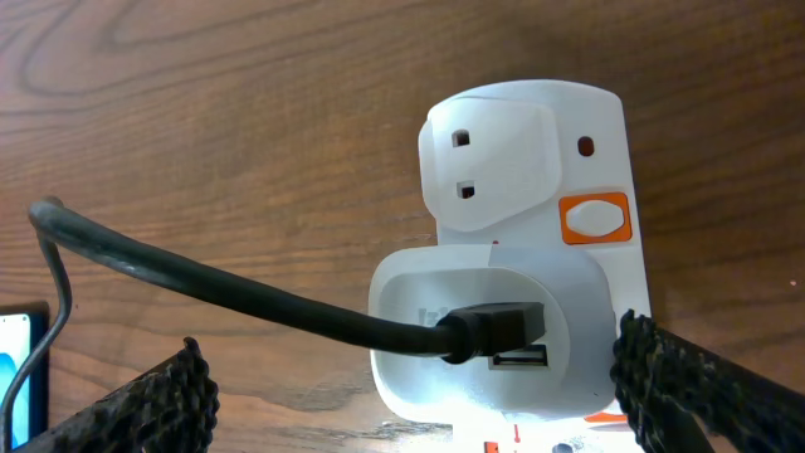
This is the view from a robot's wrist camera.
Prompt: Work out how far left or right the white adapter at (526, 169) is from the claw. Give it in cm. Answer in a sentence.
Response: With respect to the gripper tips, the lateral displacement of the white adapter at (526, 169) is 4.2 centimeters to the right.

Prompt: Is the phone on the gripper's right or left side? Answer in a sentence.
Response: Relative to my fingers, the phone is on my left.

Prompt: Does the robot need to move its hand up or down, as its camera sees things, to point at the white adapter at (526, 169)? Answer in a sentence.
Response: To face the white adapter at (526, 169) head-on, the arm should shift in its camera frame up.

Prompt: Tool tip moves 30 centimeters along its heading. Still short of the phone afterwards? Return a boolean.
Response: False

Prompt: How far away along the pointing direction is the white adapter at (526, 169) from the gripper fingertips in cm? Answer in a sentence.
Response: The along-axis distance from the fingertips to the white adapter at (526, 169) works out to 5.8 centimeters.

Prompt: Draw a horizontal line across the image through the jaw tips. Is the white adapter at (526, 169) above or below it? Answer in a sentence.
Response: The white adapter at (526, 169) appears above the jaw tips in the image.

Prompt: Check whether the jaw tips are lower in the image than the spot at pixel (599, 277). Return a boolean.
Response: True.

